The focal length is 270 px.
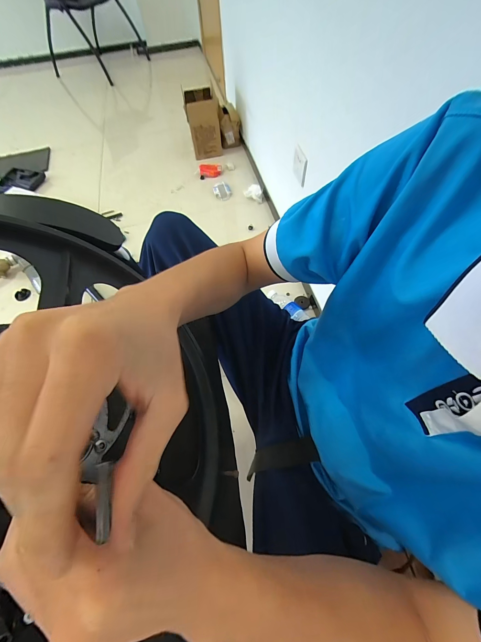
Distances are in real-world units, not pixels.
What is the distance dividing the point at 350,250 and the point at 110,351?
0.228 m

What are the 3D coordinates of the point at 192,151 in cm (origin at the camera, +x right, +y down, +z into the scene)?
(-25.3, -90.0, 144.5)

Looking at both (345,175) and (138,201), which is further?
(138,201)

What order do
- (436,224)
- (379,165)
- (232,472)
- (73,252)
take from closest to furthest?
(436,224) → (379,165) → (73,252) → (232,472)

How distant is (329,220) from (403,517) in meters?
0.303

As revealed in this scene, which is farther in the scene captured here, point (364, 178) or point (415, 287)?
point (364, 178)

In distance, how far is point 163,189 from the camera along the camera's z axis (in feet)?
4.402

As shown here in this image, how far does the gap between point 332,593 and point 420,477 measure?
0.387 ft

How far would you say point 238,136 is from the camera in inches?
57.04

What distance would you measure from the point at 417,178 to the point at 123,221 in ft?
4.412

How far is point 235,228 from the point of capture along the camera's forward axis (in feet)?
3.854

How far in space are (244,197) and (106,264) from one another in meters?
1.043

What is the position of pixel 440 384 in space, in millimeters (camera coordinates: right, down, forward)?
(158, 50, 215)

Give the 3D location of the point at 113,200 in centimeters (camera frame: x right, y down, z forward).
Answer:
(-58.6, -55.3, 125.1)

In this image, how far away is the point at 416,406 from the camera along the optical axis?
0.802 feet

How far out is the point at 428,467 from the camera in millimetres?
233

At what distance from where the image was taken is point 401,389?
0.833 feet

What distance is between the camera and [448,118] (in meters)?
0.185

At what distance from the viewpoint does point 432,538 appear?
0.231m

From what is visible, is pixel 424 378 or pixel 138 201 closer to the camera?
pixel 424 378

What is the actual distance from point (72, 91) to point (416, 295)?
288.5 centimetres

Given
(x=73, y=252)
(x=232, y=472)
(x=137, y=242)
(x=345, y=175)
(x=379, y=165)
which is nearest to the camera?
(x=379, y=165)

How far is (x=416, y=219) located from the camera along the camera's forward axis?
21.1 cm
